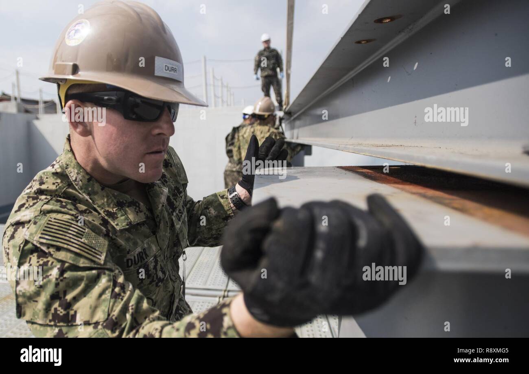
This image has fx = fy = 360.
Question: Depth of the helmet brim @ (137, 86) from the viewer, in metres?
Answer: 0.531m

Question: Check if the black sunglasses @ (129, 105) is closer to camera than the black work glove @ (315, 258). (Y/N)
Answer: N

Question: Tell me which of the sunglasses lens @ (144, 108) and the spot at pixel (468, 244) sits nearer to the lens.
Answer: the spot at pixel (468, 244)

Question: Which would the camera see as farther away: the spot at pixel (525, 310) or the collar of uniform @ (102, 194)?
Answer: the collar of uniform @ (102, 194)

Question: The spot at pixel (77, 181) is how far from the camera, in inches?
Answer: 21.3in

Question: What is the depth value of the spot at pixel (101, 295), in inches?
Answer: 16.9in

